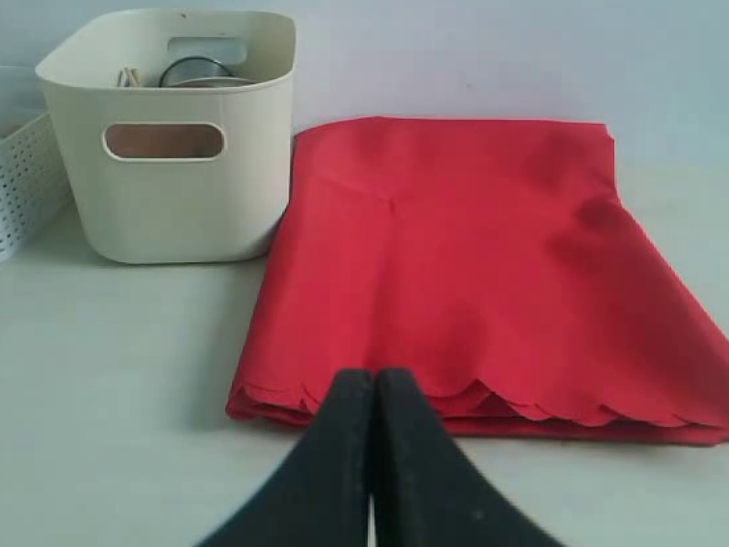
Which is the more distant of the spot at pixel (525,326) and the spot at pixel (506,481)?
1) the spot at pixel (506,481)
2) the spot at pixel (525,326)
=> 2) the spot at pixel (525,326)
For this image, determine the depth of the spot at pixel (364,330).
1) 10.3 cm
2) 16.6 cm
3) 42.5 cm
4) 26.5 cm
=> 3) 42.5 cm
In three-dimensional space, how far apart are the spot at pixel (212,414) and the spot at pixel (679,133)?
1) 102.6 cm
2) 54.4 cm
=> 2) 54.4 cm
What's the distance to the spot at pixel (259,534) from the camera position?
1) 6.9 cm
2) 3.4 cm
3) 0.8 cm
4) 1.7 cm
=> 1) 6.9 cm
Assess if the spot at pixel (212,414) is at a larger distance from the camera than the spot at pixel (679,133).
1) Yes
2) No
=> 2) No
